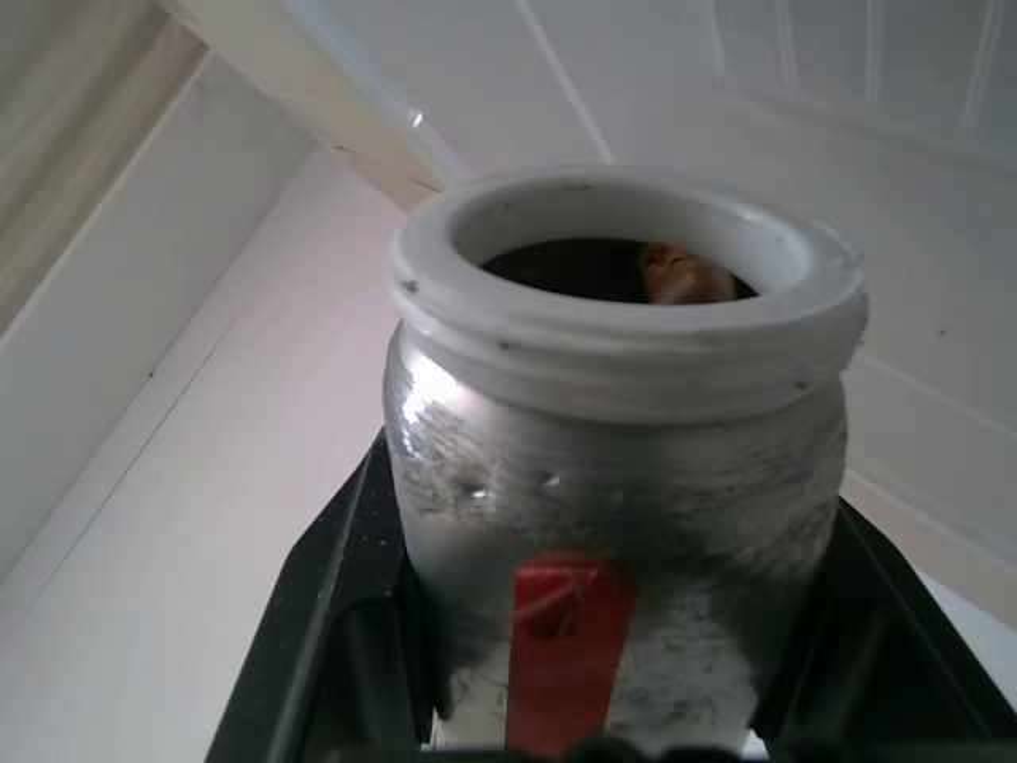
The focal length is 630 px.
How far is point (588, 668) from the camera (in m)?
0.058
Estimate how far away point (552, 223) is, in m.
0.068
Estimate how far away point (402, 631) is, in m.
0.061
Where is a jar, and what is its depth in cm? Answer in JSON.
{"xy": [665, 441], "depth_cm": 5.3}
